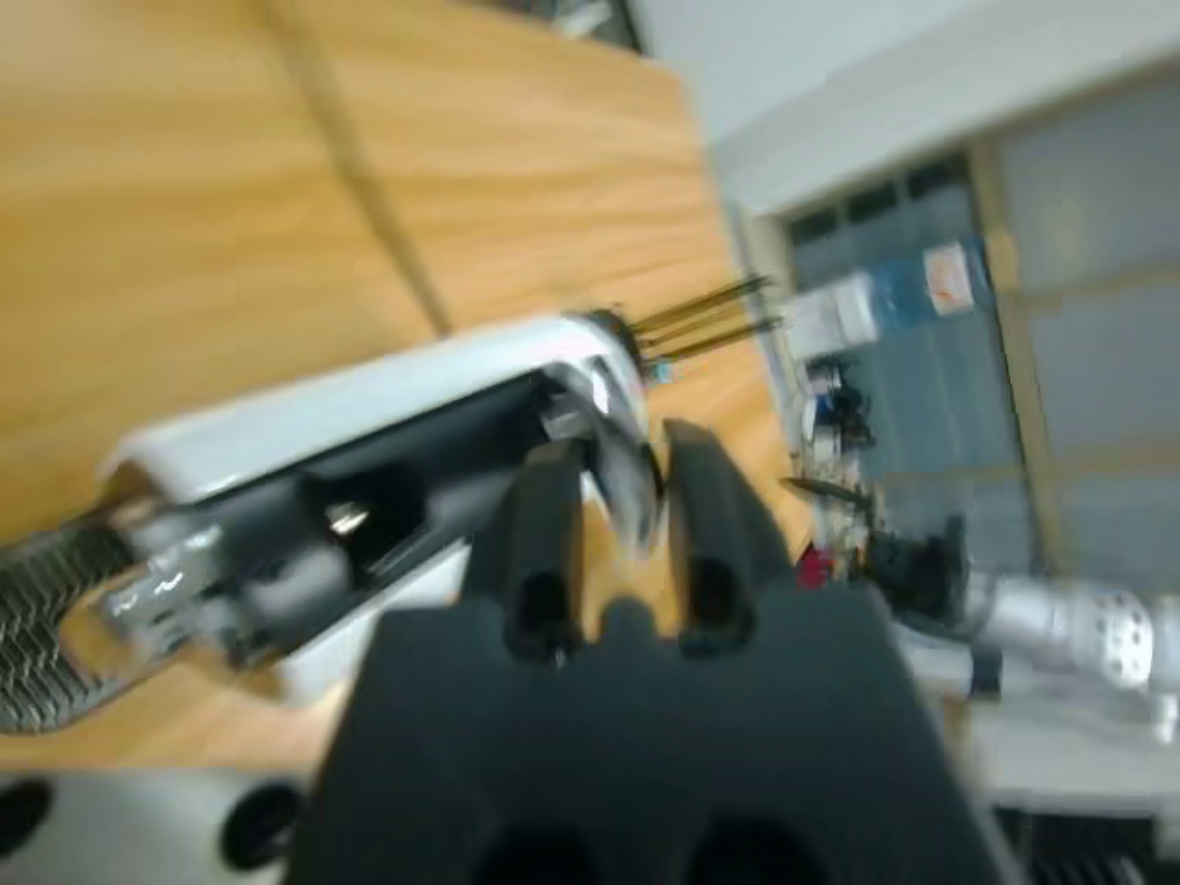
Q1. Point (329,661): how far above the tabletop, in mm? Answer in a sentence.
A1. Its height is 200 mm.

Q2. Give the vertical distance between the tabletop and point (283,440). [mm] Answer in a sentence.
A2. Its height is 202 mm.

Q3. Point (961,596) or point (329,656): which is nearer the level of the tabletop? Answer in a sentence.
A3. It's point (329,656).

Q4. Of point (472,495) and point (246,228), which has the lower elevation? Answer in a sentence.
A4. It's point (246,228).

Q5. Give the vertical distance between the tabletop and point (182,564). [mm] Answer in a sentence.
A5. It's 189 mm up.

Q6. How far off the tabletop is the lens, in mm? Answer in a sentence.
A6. It's 378 mm up.

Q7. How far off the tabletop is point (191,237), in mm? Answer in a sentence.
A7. Its height is 0 mm.

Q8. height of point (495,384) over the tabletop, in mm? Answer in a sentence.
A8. It's 208 mm up.

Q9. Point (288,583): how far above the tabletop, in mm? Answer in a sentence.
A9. It's 199 mm up.

